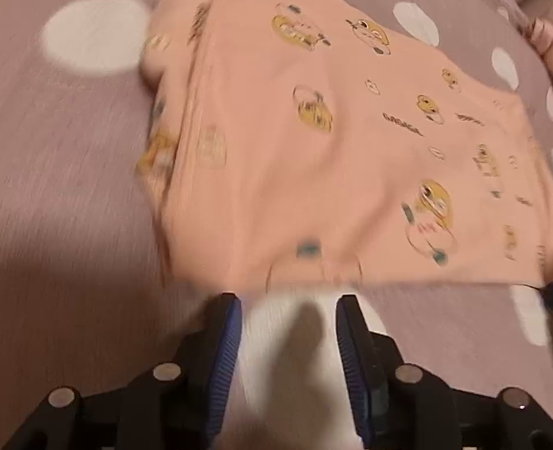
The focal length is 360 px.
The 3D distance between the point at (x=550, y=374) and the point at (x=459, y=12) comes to 17 inches.
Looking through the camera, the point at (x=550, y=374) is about 8 inches away.
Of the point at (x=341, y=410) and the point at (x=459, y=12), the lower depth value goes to the point at (x=341, y=410).
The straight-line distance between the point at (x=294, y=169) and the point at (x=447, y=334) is 4 inches.
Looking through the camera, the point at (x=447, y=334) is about 6 inches away.
